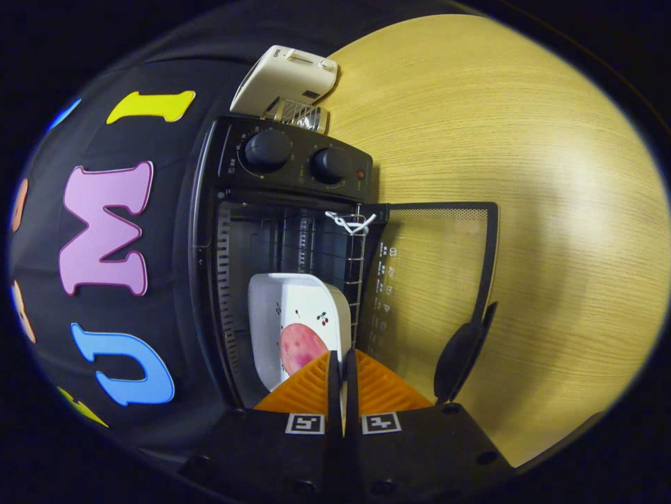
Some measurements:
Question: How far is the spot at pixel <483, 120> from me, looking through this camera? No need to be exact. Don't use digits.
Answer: Fifteen centimetres.

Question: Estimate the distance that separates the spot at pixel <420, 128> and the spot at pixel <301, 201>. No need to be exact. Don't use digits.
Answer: Sixteen centimetres.

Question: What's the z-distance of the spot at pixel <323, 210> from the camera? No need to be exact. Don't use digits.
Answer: Twenty-two centimetres.

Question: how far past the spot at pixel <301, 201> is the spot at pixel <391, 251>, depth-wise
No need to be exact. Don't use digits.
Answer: Five centimetres.

